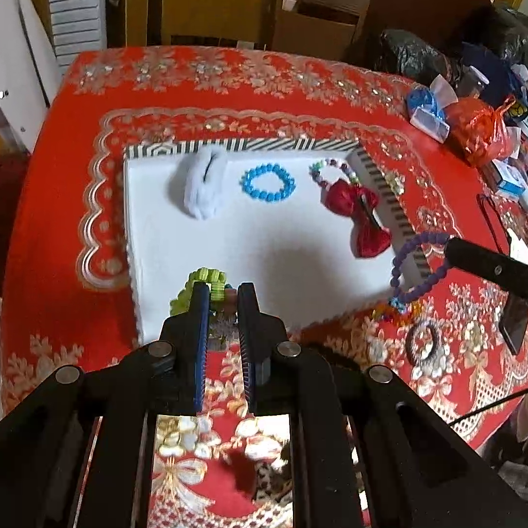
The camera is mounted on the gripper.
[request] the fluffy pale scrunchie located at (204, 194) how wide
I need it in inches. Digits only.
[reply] 1.4
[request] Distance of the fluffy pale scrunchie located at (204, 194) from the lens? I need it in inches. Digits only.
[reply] 11.5
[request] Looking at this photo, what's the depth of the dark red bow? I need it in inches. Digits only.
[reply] 13.9
